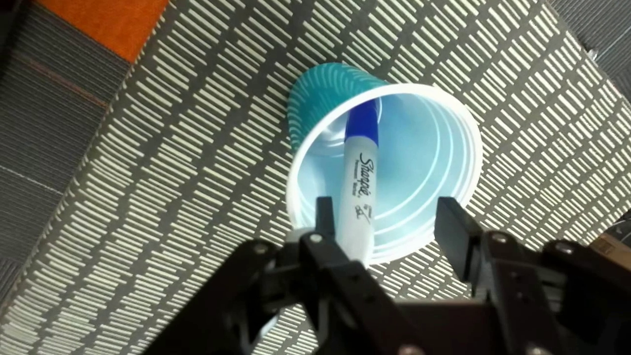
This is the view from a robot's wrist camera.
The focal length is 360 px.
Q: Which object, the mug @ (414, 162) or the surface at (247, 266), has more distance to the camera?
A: The mug @ (414, 162)
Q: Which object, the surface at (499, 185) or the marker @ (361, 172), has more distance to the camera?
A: The surface at (499, 185)
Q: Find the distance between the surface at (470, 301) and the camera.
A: 9.7cm
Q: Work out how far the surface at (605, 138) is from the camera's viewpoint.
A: 33.5cm
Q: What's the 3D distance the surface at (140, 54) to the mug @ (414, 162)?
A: 18.5cm
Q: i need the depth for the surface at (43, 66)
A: 68.5cm
